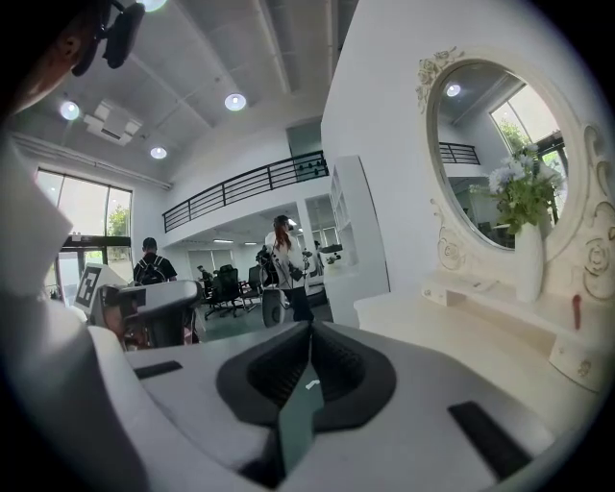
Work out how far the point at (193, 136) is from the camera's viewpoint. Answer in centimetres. The point at (193, 136) sits about 353.9 centimetres away.
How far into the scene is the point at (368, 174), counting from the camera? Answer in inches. About 45.8 inches from the camera.
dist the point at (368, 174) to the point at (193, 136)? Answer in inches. Roughly 244.2 inches.
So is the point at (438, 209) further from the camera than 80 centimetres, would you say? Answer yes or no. no
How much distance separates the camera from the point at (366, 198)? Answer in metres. I'd say 1.236 metres.
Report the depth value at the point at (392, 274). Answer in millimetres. Close to 1140 millimetres.
